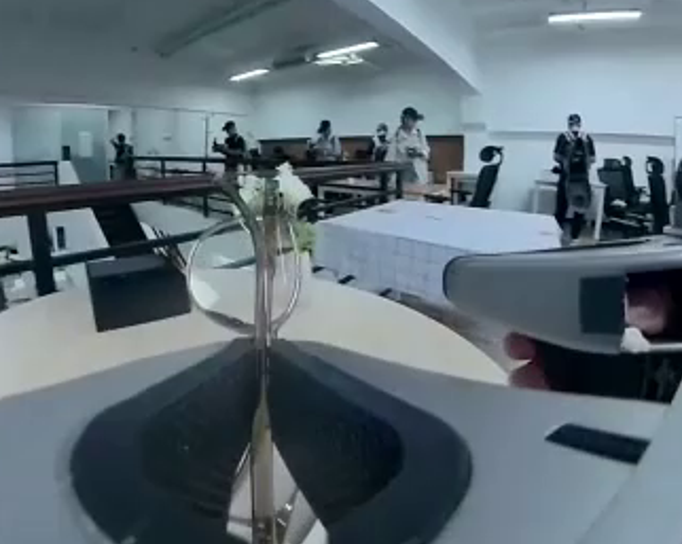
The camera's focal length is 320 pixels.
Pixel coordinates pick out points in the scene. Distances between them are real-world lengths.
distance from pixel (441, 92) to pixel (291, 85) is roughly 2.78 m
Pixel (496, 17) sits 3.82 m from the camera.
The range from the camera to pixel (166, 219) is 4.53 m.
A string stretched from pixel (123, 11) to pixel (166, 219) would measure 3.29 m.
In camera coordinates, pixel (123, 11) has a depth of 2.70 m.
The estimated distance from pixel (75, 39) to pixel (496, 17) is 6.55 m.
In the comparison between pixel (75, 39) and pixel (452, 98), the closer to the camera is pixel (75, 39).
